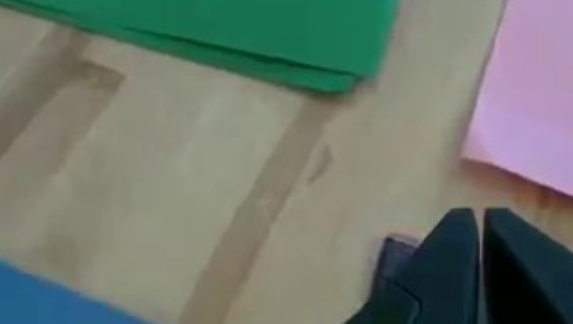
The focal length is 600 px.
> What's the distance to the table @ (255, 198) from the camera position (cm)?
~24.5 centimeters
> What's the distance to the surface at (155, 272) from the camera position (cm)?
~23.6 centimeters
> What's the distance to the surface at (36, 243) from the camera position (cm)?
~24.5 centimeters
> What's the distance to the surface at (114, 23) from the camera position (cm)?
~28.6 centimeters
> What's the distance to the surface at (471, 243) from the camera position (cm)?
~8.6 centimeters
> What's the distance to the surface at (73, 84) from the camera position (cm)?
~27.4 centimeters
